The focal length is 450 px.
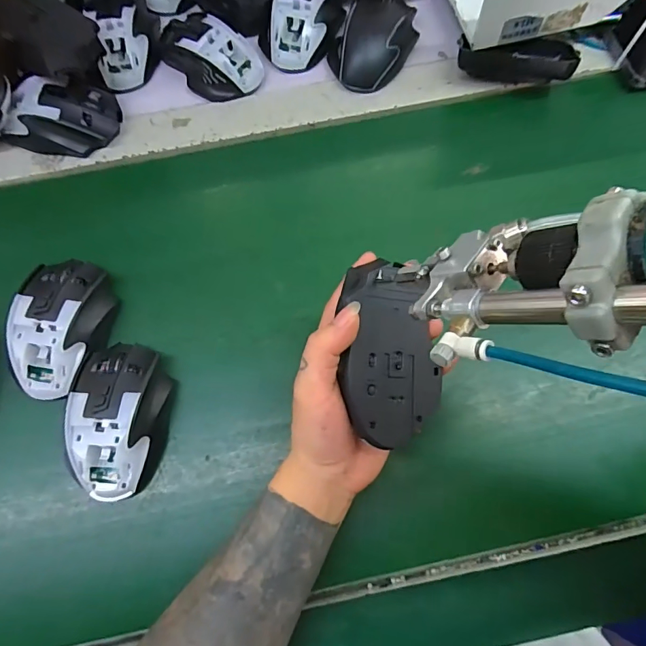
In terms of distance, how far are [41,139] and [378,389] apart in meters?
0.403

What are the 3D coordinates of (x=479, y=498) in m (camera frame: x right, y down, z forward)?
(0.128, 0.144, 0.367)

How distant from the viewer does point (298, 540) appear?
0.273m

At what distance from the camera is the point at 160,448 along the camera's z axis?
0.349 metres

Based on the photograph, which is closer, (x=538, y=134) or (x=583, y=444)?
(x=583, y=444)

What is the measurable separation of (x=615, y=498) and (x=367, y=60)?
1.456 ft

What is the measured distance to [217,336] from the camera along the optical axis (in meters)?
0.391

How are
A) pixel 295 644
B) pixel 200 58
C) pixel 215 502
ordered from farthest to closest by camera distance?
1. pixel 200 58
2. pixel 215 502
3. pixel 295 644

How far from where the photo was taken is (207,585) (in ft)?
0.881

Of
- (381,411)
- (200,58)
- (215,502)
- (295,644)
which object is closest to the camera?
(381,411)

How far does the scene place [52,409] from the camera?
361 mm

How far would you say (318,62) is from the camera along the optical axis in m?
0.465

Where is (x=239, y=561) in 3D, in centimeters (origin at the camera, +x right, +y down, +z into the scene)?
(-5.1, 14.5, 26.8)

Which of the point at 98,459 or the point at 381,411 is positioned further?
the point at 98,459

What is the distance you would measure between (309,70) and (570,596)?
1.686ft

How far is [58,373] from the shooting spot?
1.159 feet

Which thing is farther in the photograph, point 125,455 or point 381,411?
point 125,455

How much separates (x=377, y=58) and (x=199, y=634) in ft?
1.614

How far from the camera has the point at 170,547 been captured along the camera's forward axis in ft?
1.085

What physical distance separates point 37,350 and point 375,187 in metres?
0.347

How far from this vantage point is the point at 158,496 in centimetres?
34.2

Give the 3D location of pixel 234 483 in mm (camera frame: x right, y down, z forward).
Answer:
(-69, 125, 345)

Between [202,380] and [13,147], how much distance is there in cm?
30.8
